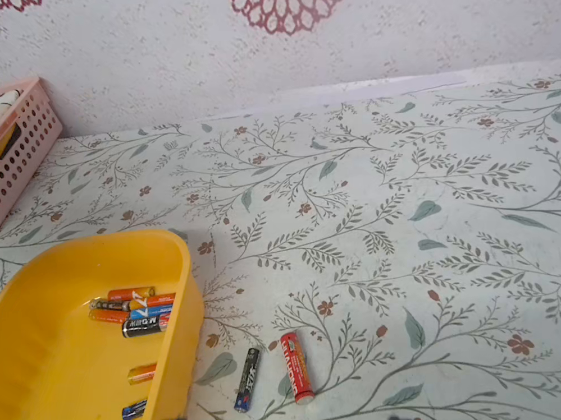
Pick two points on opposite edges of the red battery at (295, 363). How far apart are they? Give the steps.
Physical size ≈ 4.6 cm
Edge pixels: (288, 333), (305, 398)
Size in pixels = √((305 - 288)² + (398 - 333)²) = 67 px
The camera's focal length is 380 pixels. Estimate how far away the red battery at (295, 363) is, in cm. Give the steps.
Distance from the camera = focal length · physical size / size in pixels = 380 · 4.6 / 67 = 26.1 cm
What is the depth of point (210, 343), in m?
0.312
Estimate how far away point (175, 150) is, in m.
0.520
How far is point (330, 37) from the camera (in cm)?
49.4
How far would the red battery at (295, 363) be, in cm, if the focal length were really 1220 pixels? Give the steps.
Distance from the camera = focal length · physical size / size in pixels = 1220 · 4.6 / 67 = 83.8 cm
